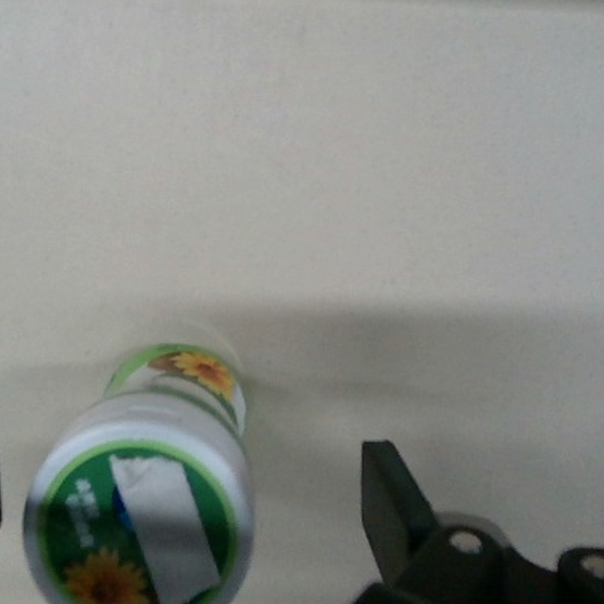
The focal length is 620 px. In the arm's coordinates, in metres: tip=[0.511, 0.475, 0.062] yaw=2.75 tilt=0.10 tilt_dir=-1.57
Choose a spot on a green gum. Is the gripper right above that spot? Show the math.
Green gum: pixel (148, 515)
Where the gripper would land: (183, 446)
Error right in the picture ≈ -0.005 m
Error up in the picture ≈ -0.004 m
Picture right, in the arm's axes = (cos(yaw), sin(yaw)) = (cos(2.75), sin(2.75)) = (-0.924, 0.382)
Picture up, in the arm's axes = (-sin(yaw), cos(yaw)) = (-0.382, -0.924)
Move = error right × picture right + error up × picture up = -0.005 × (-0.924, 0.382) + (-0.004) × (-0.382, -0.924) = (0.006, 0.002) m
Target = tip + move = (0.511, 0.475) + (0.006, 0.002) = (0.517, 0.477) m
Length of the move = √(0.006² + 0.002²) = 0.006 m
Lined up (within 0.02 m)? 0.006 < 0.02, so yes
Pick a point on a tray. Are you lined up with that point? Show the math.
Tray: pixel (470, 169)
Where the gripper would land: (183, 446)
Error right in the picture ≈ 0.095 m
Error up in the picture ≈ 0.072 m
Picture right, in the arm's axes = (cos(yaw), sin(yaw)) = (cos(2.75), sin(2.75)) = (-0.924, 0.382)
Picture up, in the arm's axes = (-sin(yaw), cos(yaw)) = (-0.382, -0.924)
Move = error right × picture right + error up × picture up = 0.095 × (-0.924, 0.382) + 0.072 × (-0.382, -0.924) = (-0.115, -0.030) m
Target = tip + move = (0.511, 0.475) + (-0.115, -0.030) = (0.396, 0.445) m
Length of the move = √((-0.115)² + (-0.030)²) = 0.119 m
Lined up (within 0.02 m)? 0.119 ≥ 0.02, so no
